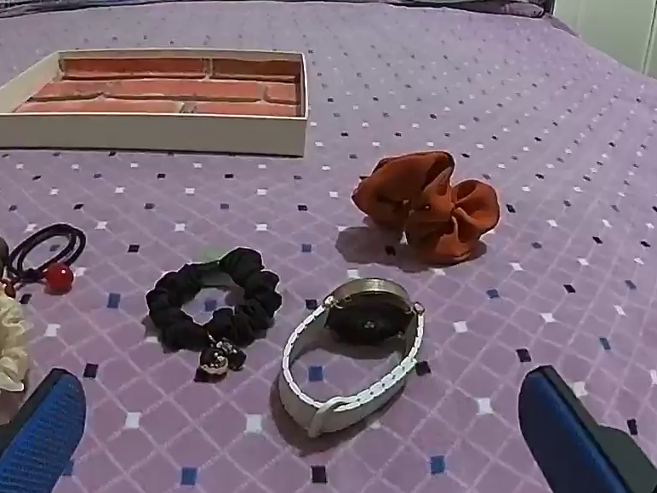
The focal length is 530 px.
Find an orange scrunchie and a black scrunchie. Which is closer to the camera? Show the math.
Orange scrunchie: pixel (408, 193), depth ≈ 29.9 cm
Black scrunchie: pixel (242, 323), depth ≈ 24.6 cm
Comparison: 24.6 < 29.9
Answer: black scrunchie
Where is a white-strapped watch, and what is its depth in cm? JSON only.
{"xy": [365, 312], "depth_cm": 24.9}
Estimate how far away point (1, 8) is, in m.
1.121
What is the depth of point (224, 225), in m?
0.341
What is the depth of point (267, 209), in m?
0.362
